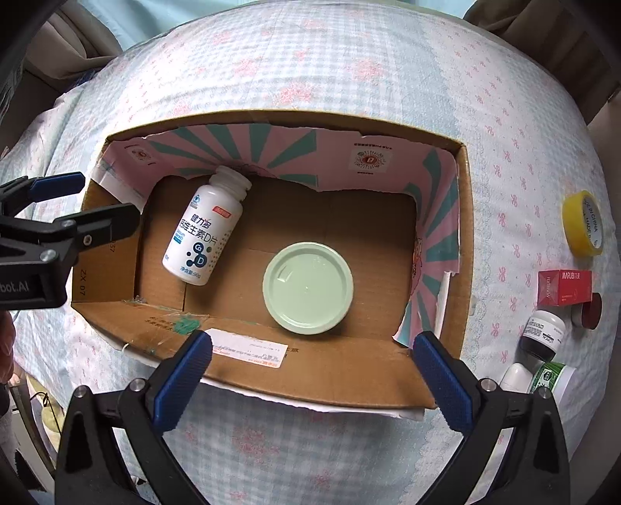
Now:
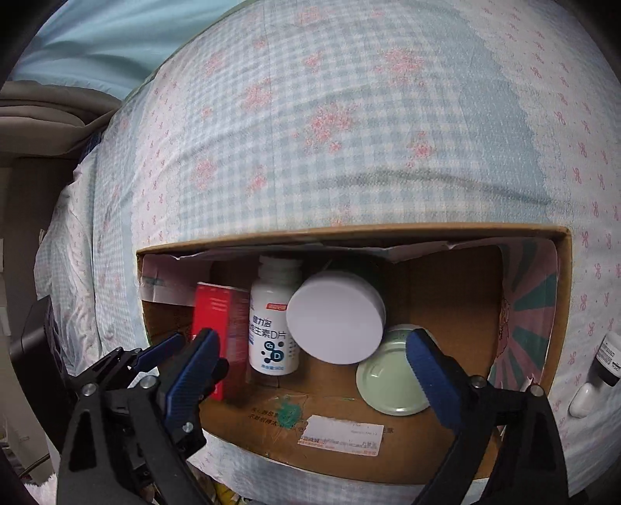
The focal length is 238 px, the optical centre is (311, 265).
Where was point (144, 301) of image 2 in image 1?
[92, 180]
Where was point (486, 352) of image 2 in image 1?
[400, 295]
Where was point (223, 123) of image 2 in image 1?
[211, 80]
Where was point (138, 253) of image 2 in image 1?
[108, 137]
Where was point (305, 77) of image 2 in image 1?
[290, 62]
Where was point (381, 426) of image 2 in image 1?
[285, 346]
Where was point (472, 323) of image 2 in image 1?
[385, 260]
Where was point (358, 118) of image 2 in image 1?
[318, 95]
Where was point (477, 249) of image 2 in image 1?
[393, 196]
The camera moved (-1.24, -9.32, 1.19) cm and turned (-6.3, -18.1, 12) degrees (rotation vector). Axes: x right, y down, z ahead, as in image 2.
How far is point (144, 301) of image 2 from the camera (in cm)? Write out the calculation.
In image 1: (92, 180)
Lens distortion: too large to triangulate
Depth ≈ 18.4 cm
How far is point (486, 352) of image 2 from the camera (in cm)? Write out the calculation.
In image 1: (400, 295)
Lens distortion: too large to triangulate
Depth ≈ 15.4 cm
